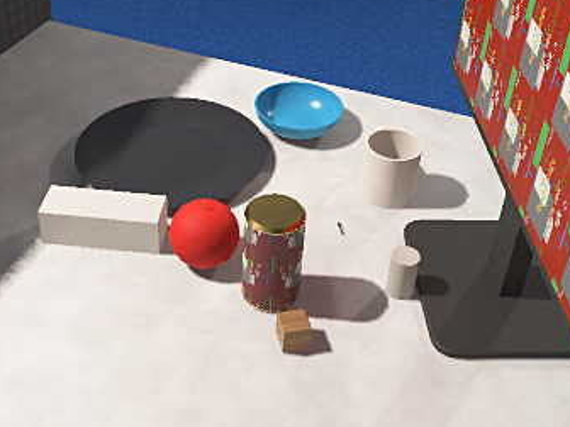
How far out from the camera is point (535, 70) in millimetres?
805

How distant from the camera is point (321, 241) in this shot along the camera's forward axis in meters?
1.022

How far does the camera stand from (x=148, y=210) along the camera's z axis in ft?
3.188

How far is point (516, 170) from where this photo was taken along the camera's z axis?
861mm

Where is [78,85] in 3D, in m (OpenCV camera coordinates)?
(-0.324, -0.201, 1.271)

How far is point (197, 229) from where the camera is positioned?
924mm

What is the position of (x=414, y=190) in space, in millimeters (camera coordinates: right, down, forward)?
(172, -31, 1089)

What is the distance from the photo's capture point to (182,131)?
118.3 cm

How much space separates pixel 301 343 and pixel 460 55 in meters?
0.442

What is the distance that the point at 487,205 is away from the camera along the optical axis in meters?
1.095

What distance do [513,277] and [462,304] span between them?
0.065 meters

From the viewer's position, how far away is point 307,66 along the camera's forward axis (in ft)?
8.987

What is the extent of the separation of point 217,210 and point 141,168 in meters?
0.214

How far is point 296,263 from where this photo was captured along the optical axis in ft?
2.923

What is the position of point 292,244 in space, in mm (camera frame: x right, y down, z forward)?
(8, 33, 867)
